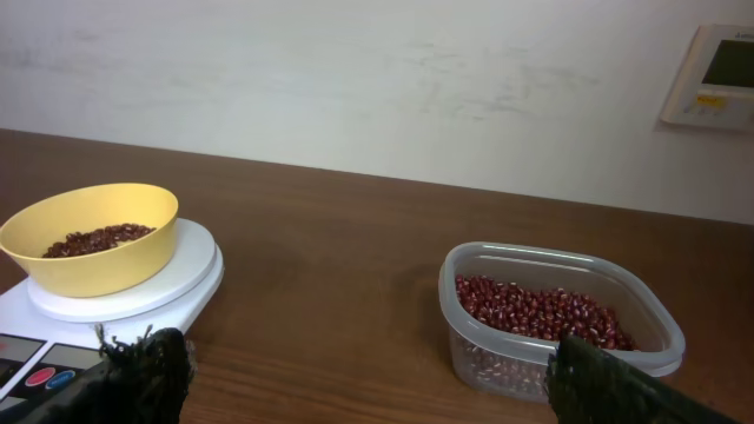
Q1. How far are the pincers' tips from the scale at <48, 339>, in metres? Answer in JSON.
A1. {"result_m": 0.297}

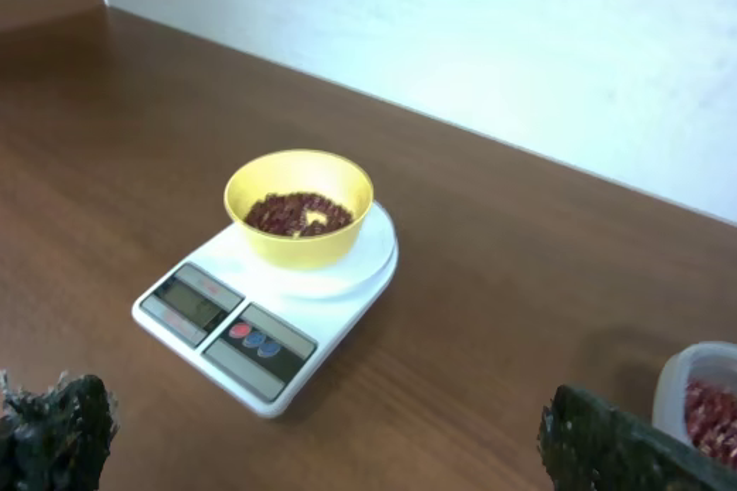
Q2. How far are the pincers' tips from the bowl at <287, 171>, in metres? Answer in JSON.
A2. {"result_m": 0.341}

